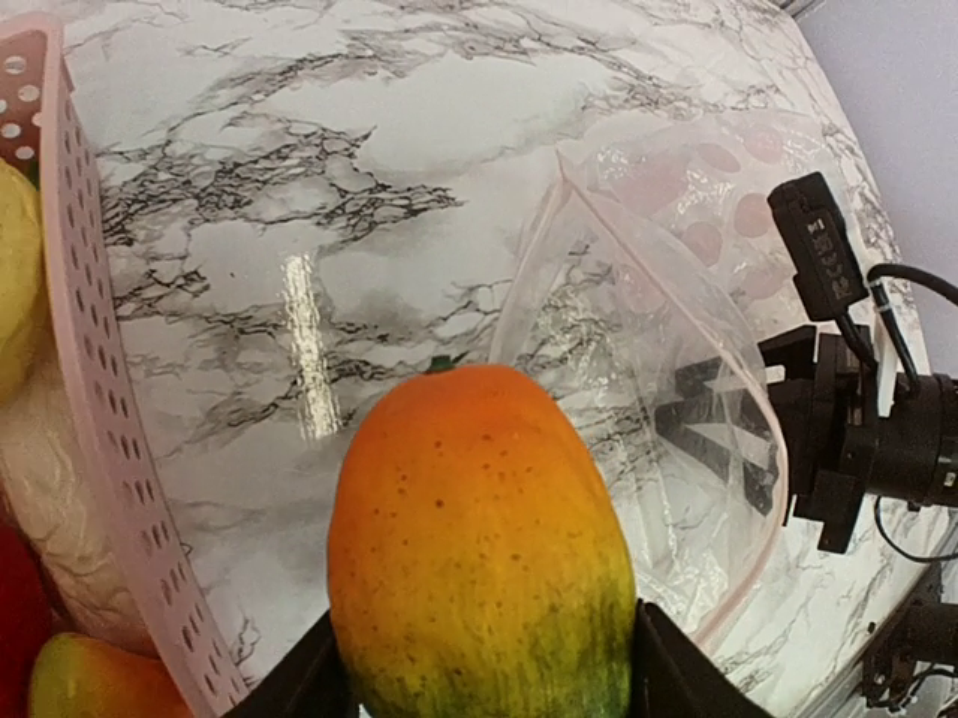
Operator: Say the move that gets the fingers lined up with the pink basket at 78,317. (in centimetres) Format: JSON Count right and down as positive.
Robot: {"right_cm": -10.8, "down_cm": -5.7}
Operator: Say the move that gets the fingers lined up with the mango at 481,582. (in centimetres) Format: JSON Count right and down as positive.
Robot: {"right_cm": -0.2, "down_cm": -2.9}
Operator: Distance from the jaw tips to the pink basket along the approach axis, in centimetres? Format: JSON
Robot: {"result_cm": 3.4}
